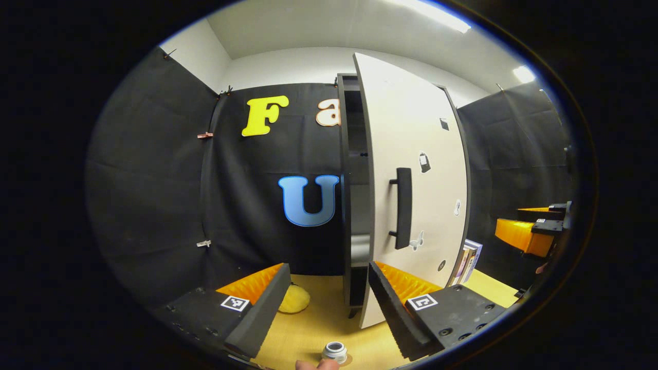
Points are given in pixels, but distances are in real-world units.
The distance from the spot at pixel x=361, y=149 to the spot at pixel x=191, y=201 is 968 mm.
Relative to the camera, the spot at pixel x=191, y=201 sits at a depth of 692 mm.
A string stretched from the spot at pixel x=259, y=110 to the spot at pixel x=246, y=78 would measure 480 mm.
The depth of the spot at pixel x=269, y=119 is 907 mm.
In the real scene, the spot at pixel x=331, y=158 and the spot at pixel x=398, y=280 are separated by 850 mm, point to point.
